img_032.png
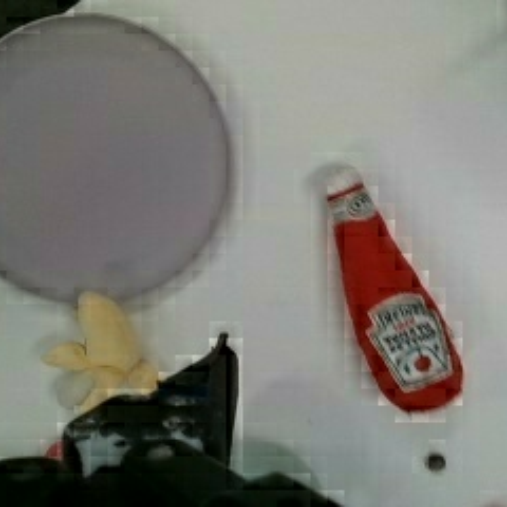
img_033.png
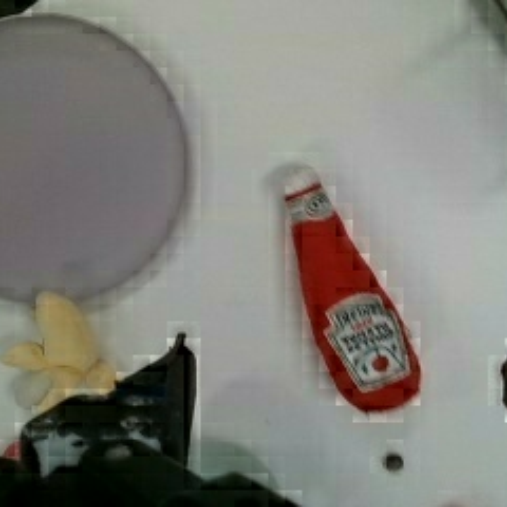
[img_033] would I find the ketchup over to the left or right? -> right
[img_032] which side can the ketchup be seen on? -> right
